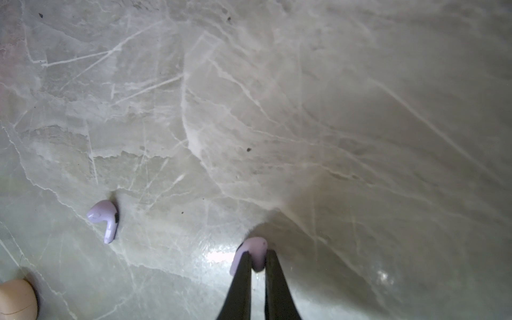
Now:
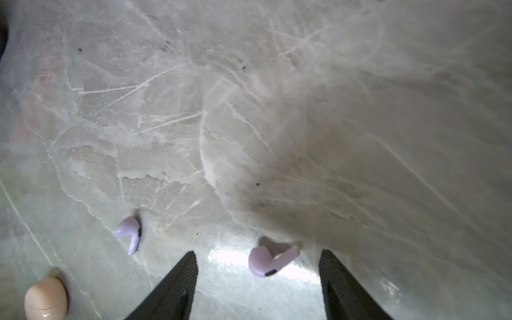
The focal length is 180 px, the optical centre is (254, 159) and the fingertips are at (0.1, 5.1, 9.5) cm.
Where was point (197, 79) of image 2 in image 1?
[176, 36]
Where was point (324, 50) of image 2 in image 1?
out of view
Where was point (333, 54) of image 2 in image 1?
out of view
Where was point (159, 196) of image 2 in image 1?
[138, 175]
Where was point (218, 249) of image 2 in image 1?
[206, 227]
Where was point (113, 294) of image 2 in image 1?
[89, 291]
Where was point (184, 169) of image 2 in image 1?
[165, 141]
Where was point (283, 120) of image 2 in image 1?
[276, 74]
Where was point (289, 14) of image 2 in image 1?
out of view
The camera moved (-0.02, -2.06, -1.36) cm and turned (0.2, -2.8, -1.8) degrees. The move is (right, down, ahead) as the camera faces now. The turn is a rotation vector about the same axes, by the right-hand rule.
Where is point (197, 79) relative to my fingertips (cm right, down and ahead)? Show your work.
In image 1: (176, 36)
Lens distortion: small
With the camera's turn undone = (176, 36) rotated by (-0.2, 2.8, 1.8) degrees = (190, 37)
Parallax in y = 37 - 79 = -42 px
Pixels from centre = 37 - 159 = -122 px
Depth = (focal length * move down - pixels from centre * move ahead) / parallax = (180 * (-2.06) - (-122) * (-1.36)) / (-42) = (-370.8 - 165.92) / (-42) = -536.72 / (-42) = 12.8 cm
Right of the camera ≈ -4.1 cm
Down from the camera ≈ -5.3 cm
Offset = (right, down, depth) - fingertips = (-4.1, -5.3, 12.8) - (0.1, 5.1, 9.5) = (-4.2, -10.4, 3.3) cm
Between the fingers? no
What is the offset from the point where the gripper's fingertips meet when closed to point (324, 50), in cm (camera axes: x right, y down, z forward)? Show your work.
In image 1: out of view, so can't triangulate
Depth by eye ≈ 10.5 cm
Right of the camera ≈ 4.1 cm
Down from the camera ≈ -5.9 cm
Offset = (right, down, depth) - fingertips = (4.1, -5.9, 10.5) - (0.1, 5.1, 9.5) = (4.0, -11.0, 1.0) cm
Between the fingers? no
